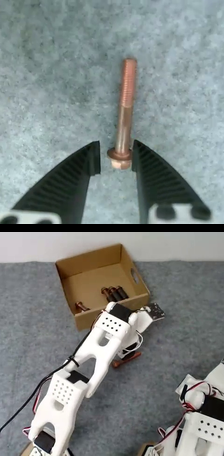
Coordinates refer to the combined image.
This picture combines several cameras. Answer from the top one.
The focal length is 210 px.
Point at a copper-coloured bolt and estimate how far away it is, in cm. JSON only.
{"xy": [123, 106], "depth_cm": 14.1}
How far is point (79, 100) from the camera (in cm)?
14.7
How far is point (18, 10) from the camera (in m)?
0.13
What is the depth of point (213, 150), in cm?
16.1
